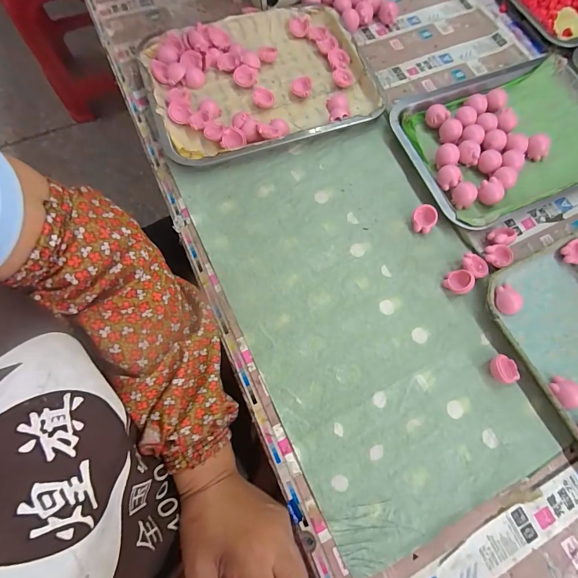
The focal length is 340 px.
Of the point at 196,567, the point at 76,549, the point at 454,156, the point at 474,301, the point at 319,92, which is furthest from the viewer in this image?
the point at 319,92

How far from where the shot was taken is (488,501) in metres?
0.306

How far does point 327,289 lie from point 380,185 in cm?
15.9

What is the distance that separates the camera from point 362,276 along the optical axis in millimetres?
387

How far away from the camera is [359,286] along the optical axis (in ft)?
1.255

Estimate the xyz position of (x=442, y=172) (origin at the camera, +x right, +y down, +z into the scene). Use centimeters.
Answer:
(19.7, -14.9, 40.4)

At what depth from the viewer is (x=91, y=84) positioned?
1351 mm

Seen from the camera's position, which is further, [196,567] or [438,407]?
[438,407]

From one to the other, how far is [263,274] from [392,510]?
26.9cm

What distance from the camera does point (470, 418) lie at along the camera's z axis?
0.331 meters

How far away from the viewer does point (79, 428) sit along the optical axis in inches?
9.37

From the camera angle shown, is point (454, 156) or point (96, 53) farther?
point (96, 53)

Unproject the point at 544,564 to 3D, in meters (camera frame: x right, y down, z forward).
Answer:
(0.235, 0.251, 0.288)

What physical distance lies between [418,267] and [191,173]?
308 mm

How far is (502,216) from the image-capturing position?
380 mm

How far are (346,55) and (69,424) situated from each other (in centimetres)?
54.3

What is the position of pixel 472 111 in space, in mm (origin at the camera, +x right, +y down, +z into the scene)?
(248, -239, 421)

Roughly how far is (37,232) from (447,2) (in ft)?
2.251

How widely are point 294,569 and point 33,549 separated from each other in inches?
6.93

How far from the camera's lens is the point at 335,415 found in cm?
33.8

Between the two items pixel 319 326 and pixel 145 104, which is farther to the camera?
pixel 145 104

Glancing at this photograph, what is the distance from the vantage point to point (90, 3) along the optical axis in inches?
21.75

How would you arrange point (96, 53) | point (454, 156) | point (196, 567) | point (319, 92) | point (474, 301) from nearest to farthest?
point (196, 567) → point (474, 301) → point (454, 156) → point (319, 92) → point (96, 53)
